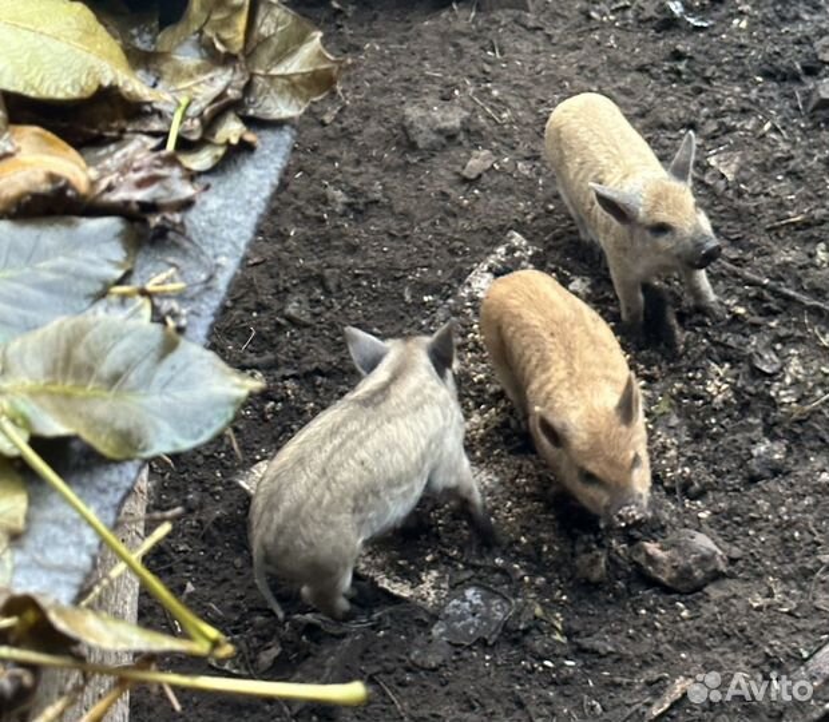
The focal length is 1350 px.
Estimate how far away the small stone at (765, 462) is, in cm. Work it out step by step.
Opposite edges: (766, 438), (766, 479)
True size: about 12.4 cm
Apparent size = 479 - 438 = 41 px
Depth = focal length * true size / apparent size = 1350 * 12.4 / 41 = 408.3 cm
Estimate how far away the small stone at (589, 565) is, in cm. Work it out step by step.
Opposite edges: (593, 549), (593, 584)
True size: about 10.0 cm
Apparent size = 584 - 549 = 35 px
Depth = focal length * true size / apparent size = 1350 * 10.0 / 35 = 385.7 cm
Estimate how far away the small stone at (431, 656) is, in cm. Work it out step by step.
Opposite edges: (409, 654), (452, 654)
True size: about 11.7 cm
Apparent size = 452 - 409 = 43 px
Depth = focal length * true size / apparent size = 1350 * 11.7 / 43 = 367.3 cm
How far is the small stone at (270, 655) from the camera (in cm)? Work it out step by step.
Opposite edges: (280, 642), (257, 671)
True size: about 10.2 cm
Apparent size = sqrt((280 - 257)^2 + (671 - 642)^2) = 37 px
Depth = focal length * true size / apparent size = 1350 * 10.2 / 37 = 372.2 cm
